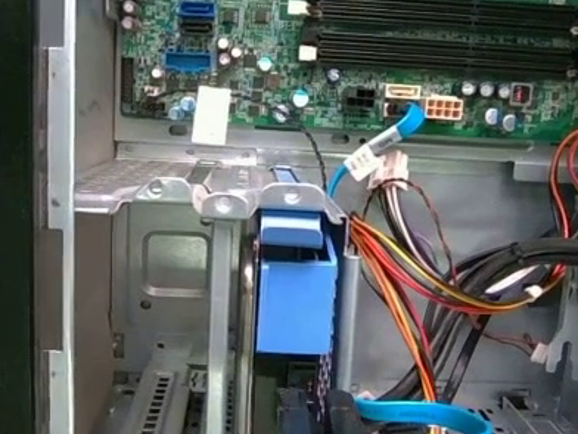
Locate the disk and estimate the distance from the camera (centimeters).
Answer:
[297,287], 16.2 centimeters

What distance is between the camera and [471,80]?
0.955 ft

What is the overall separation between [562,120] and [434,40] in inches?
3.17

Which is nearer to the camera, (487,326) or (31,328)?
(31,328)

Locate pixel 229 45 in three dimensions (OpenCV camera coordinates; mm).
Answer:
(-29, -82, 275)

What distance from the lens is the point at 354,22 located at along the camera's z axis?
0.279 m

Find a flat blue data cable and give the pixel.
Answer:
[429, 427]

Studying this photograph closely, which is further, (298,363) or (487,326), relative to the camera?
(487,326)

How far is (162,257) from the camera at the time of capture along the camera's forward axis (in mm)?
315

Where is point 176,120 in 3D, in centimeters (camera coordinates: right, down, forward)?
(-5.6, -4.8, 28.5)

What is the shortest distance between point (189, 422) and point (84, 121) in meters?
0.142

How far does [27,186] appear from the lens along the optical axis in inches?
5.37

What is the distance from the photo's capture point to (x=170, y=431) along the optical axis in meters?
0.255

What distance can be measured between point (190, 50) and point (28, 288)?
17.2cm

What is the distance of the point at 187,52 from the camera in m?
0.280

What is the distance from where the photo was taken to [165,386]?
11.78 inches

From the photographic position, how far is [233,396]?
0.564ft

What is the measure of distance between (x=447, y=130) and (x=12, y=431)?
0.774 ft

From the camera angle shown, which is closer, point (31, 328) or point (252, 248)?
point (31, 328)
